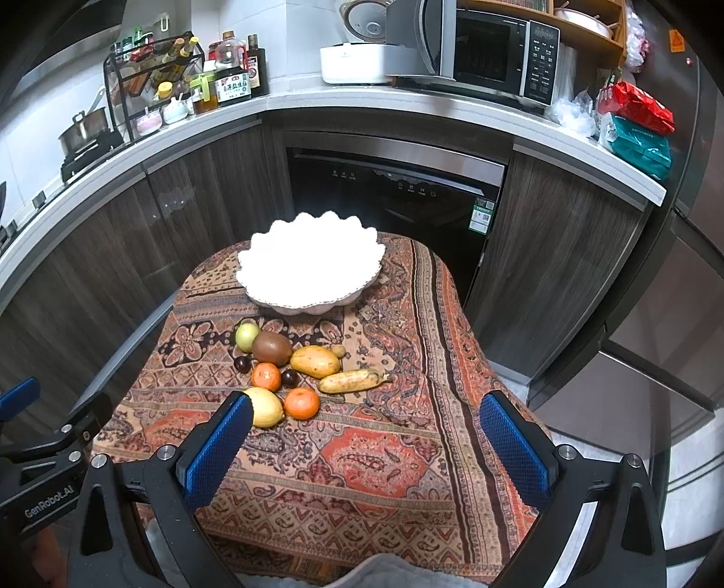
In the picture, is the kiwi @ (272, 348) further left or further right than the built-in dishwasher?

Left.

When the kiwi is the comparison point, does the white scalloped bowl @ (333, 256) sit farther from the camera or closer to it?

Farther.

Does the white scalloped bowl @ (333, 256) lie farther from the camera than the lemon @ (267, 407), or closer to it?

Farther.

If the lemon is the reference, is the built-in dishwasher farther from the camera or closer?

Farther.

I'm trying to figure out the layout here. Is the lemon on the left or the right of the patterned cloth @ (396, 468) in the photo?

Left.

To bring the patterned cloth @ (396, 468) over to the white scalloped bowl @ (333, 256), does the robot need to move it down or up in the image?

Up.

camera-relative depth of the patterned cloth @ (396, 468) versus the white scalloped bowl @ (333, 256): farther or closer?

Closer.

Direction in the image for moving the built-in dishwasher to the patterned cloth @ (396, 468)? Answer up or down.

Down.

